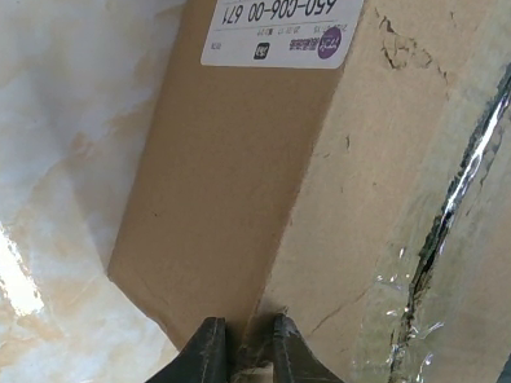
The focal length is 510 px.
Question: The express box at (x=239, y=175) — depth (meters)? Format: JSON
Answer: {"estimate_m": 0.151}

Question: Tell me the sideways distance I'd have to cover to line up with the express box at (x=239, y=175). I need it in meters. Format: JSON Count right as positive.
Answer: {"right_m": -0.003}

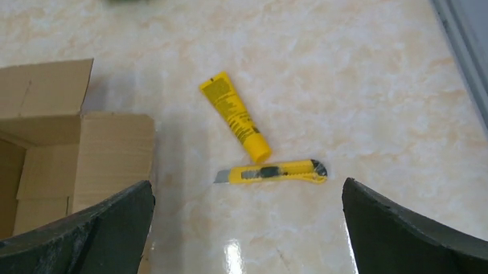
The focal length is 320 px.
Question: The yellow tube at (x=236, y=119) — depth (meters)? Format: JSON
Answer: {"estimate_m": 0.426}

Question: Tell me the sideways distance I'd have to cover to line up with the yellow utility knife at (x=272, y=173). I need it in meters. Format: JSON Use signs: + is right.
Answer: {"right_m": 0.026}

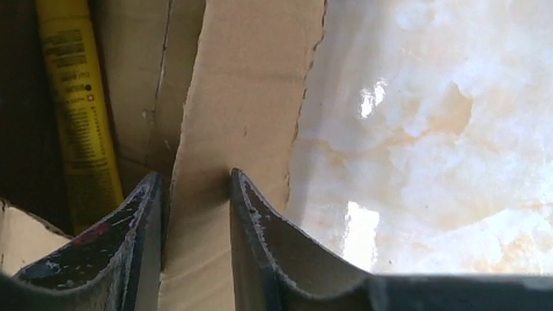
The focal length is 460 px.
Question: The yellow tube at (x=78, y=106) — depth (meters)? Format: JSON
Answer: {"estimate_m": 0.220}

Question: Tell me the sideways distance I'd have to cover to line up with the yellow tube at (x=78, y=106). I need it in meters. Format: JSON Use signs: + is right.
Answer: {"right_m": -0.060}

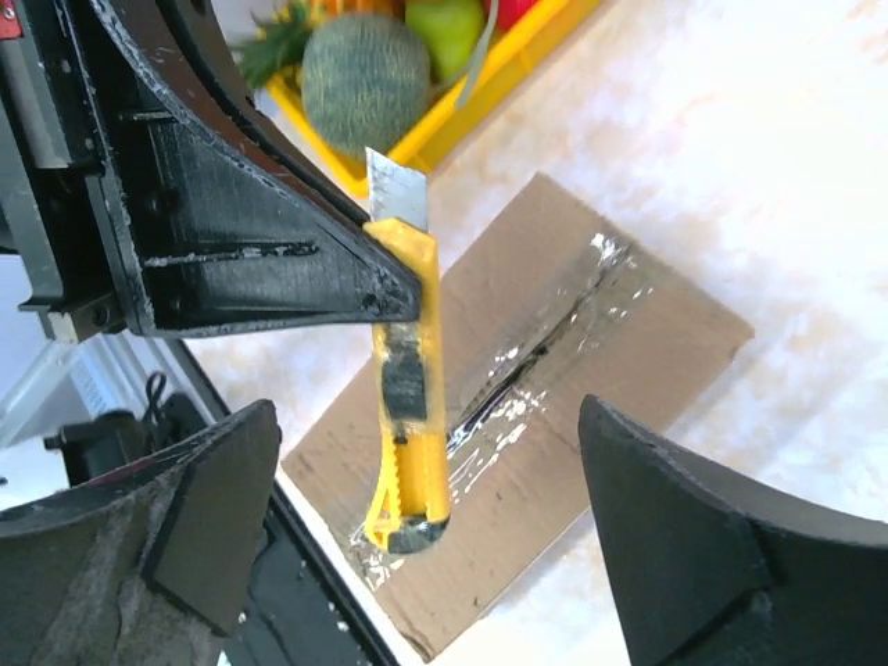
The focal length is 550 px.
Question: The express box at (x=555, y=361) — depth (meters)? Format: JSON
Answer: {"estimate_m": 0.327}

Question: Tell me the sideways distance I'd have to cover to line up with the express box at (x=555, y=361). I need it in meters. Format: JSON Count right as positive.
Answer: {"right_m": 0.071}

